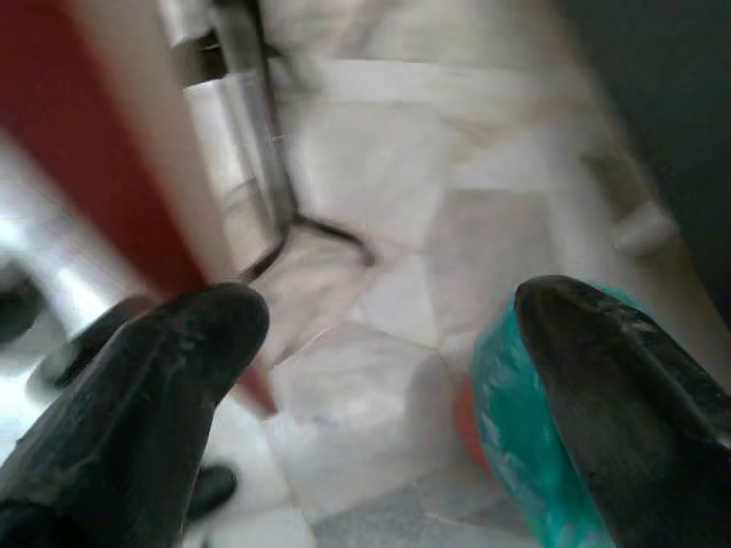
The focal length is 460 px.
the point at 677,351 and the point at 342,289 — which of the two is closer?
the point at 677,351

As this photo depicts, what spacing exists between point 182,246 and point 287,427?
67.0cm

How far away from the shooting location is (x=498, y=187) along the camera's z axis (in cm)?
85.6

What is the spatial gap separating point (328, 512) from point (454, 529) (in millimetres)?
186

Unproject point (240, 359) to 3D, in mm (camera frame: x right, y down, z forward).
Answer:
(-24, 17, 87)

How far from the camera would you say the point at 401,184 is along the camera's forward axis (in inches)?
33.66

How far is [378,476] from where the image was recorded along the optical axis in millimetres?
687

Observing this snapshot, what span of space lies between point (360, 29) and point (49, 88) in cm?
102.6

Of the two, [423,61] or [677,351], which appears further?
[423,61]

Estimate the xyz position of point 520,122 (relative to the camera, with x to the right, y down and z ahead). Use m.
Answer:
(0.306, -0.289, 0.895)

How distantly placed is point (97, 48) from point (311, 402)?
69.3cm

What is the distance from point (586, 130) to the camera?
2.927ft

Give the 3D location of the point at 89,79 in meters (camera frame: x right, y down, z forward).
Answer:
(-0.043, -0.030, 0.071)

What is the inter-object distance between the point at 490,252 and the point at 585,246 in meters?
0.175

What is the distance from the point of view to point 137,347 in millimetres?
66

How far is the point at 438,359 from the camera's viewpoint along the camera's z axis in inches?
29.62

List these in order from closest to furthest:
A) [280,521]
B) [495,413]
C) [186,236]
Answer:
1. [186,236]
2. [495,413]
3. [280,521]

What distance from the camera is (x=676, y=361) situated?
64 mm

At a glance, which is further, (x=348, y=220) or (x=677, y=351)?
(x=348, y=220)

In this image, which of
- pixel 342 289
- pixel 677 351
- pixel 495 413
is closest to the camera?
pixel 677 351

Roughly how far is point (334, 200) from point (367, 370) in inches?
12.28

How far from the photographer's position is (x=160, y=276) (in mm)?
87

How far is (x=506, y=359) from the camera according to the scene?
486 mm
